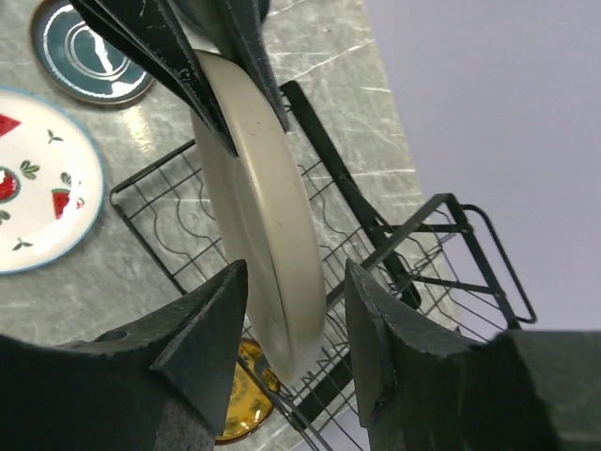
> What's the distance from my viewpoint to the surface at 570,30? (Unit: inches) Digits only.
16.1
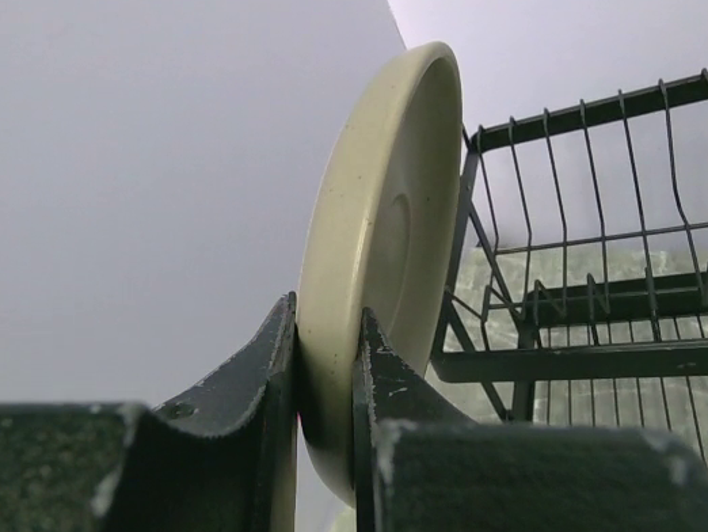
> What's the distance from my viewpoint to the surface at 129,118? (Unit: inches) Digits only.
13.3
